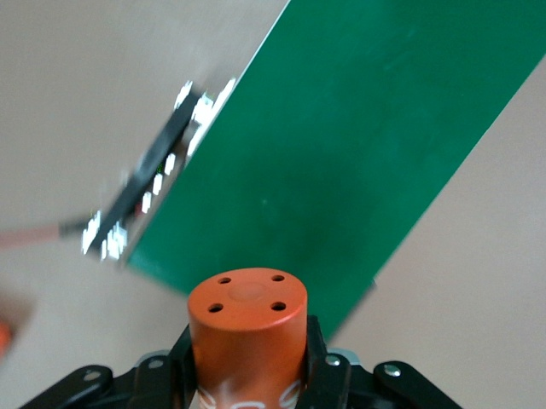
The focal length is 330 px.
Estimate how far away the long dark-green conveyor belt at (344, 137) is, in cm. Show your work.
Real size ≈ 14.3 cm
Edge pixels: (249, 66), (430, 203)
Size in pixels = sqrt((430 - 249)^2 + (203 - 66)^2) = 227 px
Distance from the camera = focal length * real size / size in pixels = 330 * 14.3 / 227 = 20.8 cm
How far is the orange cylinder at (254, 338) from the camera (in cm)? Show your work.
Real size ≈ 4.2 cm
Edge pixels: (191, 338), (305, 338)
Size in pixels = 305 - 191 = 114 px
Distance from the camera = focal length * real size / size in pixels = 330 * 4.2 / 114 = 12.2 cm
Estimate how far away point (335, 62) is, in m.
0.19
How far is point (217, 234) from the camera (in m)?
0.21
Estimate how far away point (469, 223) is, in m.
0.31
